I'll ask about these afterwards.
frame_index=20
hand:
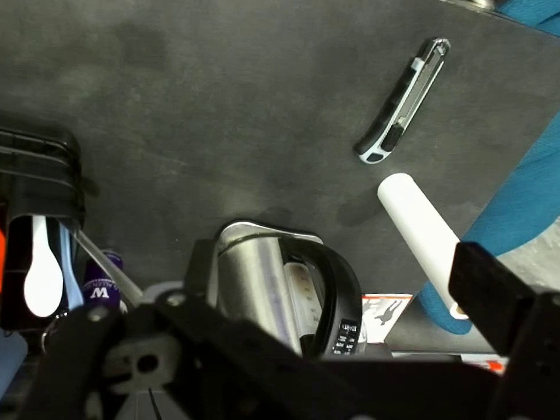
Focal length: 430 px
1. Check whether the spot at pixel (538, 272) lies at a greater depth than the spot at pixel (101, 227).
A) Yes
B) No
A
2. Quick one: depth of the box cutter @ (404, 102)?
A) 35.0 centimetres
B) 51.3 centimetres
B
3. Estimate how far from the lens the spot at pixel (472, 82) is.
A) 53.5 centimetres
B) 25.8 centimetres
A
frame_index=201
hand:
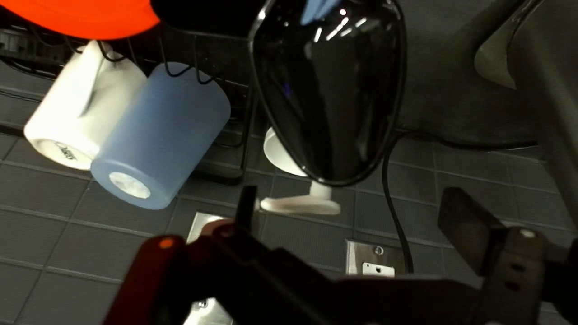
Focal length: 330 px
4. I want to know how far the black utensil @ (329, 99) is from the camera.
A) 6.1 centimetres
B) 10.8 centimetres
B
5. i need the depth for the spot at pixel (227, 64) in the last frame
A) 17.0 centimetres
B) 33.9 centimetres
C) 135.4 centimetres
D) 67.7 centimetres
B
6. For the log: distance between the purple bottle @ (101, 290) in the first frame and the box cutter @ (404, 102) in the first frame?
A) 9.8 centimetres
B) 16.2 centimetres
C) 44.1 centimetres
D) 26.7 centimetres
C
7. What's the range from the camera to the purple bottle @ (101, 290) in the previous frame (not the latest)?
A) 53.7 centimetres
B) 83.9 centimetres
A
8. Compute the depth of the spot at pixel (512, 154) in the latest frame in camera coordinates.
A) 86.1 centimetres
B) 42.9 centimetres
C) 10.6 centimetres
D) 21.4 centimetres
B
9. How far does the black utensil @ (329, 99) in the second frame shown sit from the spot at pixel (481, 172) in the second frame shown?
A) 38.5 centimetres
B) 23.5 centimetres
A
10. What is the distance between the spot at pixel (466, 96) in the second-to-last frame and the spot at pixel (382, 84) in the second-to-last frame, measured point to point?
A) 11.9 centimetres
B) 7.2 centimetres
A
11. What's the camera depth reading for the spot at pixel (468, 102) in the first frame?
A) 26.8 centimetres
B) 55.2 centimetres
B
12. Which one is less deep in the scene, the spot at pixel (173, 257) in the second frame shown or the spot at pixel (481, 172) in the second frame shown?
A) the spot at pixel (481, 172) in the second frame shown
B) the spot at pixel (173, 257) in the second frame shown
B
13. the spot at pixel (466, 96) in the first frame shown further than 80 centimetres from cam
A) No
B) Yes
A
